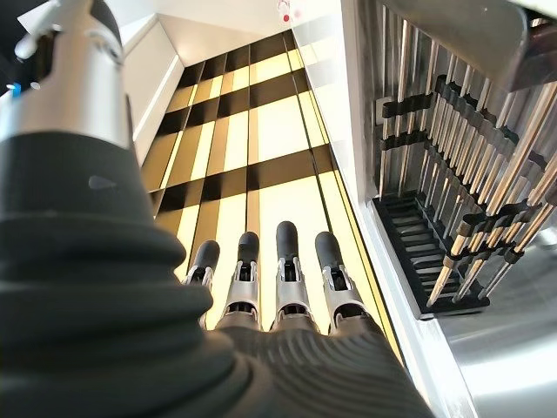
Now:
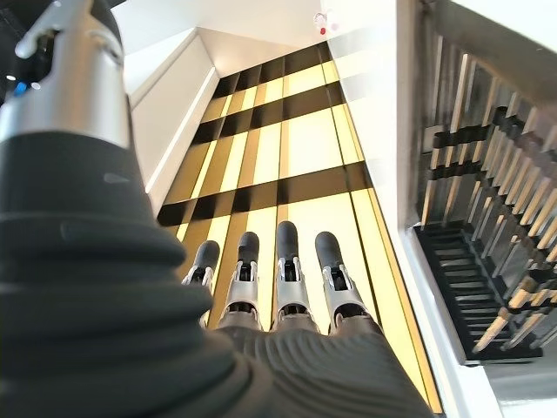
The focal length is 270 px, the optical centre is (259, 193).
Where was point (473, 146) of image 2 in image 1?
[419, 115]
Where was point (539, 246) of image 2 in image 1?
[478, 202]
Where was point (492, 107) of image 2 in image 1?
[433, 75]
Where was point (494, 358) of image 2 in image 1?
[446, 310]
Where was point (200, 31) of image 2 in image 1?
[161, 18]
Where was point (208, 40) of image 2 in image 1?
[170, 27]
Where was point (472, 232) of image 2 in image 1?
[424, 199]
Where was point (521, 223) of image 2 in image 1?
[463, 183]
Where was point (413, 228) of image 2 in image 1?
[372, 200]
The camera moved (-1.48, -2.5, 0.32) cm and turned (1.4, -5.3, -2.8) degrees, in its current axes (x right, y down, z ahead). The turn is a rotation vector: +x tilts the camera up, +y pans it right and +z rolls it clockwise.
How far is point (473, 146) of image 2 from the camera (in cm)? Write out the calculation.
Same point in image 1: (419, 115)
Lens distortion: too large to triangulate
Estimated depth ≈ 34.1 cm
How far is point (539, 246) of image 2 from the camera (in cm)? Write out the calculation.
Same point in image 1: (478, 202)
Lens distortion: too large to triangulate
Estimated depth ≈ 28.9 cm
